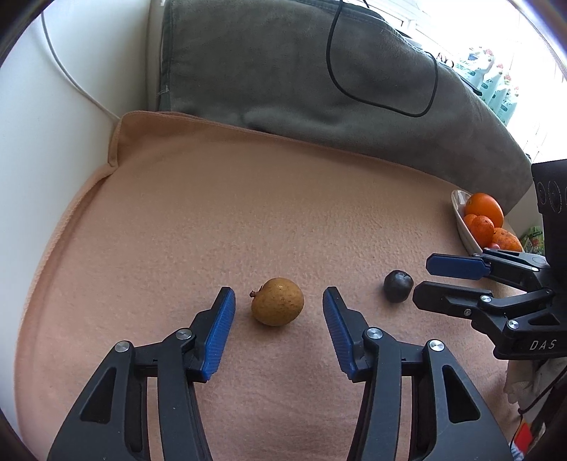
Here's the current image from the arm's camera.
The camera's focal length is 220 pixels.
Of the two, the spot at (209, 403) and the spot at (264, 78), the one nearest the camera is the spot at (209, 403).
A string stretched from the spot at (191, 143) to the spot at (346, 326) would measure 22.7 cm.
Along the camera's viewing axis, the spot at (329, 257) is 16.2 cm out.
